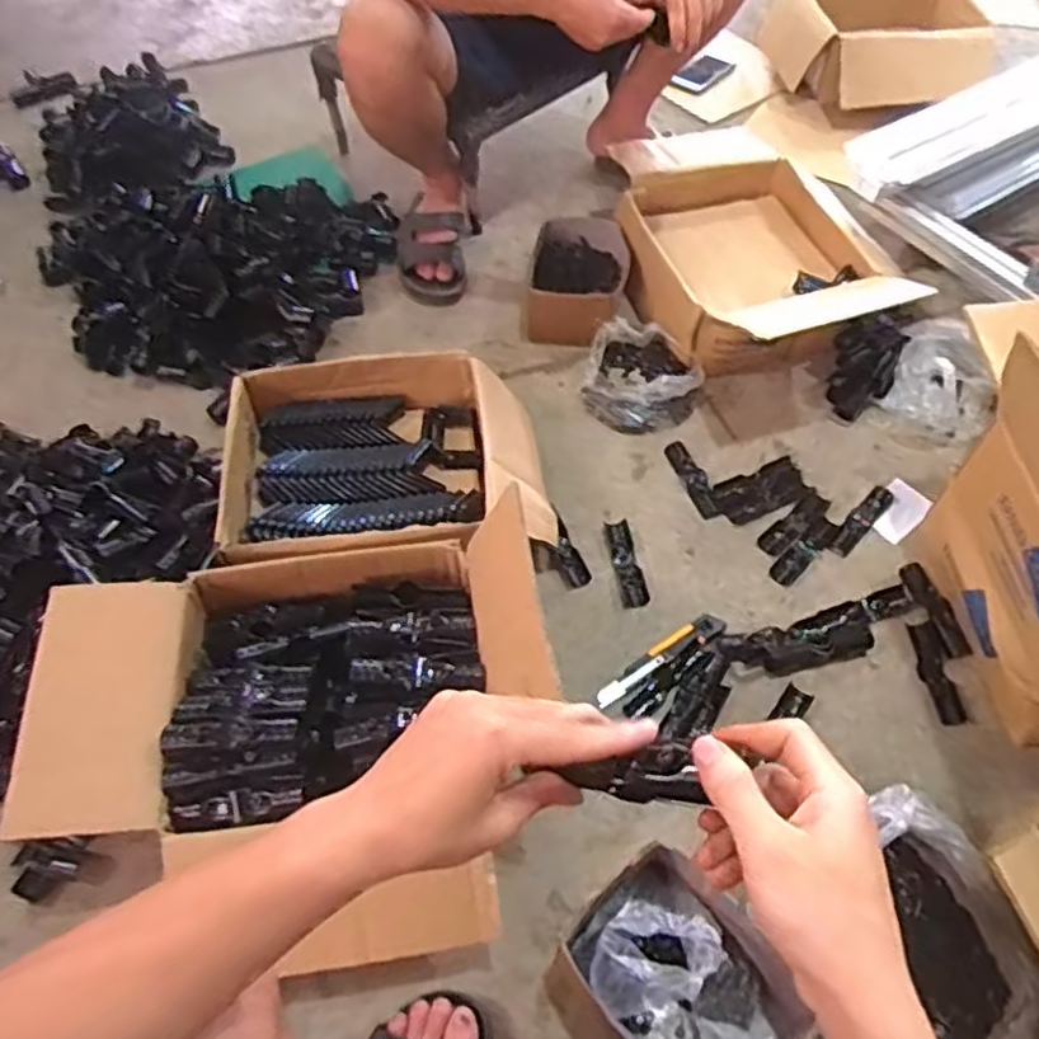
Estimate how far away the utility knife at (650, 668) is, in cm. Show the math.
Edge pixels: (604, 711), (718, 618)
Actual size across the view: about 17.6 cm
Apparent size = sqrt((718 - 604)^2 + (711 - 618)^2) = 147 px
Focal length: about 830 px
Depth = focal length * actual size / apparent size = 830 * 17.6 / 147 = 99.4 cm
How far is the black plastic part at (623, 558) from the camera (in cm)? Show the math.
Edge pixels: (613, 521), (638, 608)
Actual size across the view: about 11.8 cm
Apparent size = sqrt((638 - 613)^2 + (608 - 521)^2) = 91 px
Depth = focal length * actual size / apparent size = 830 * 11.8 / 91 = 107.6 cm
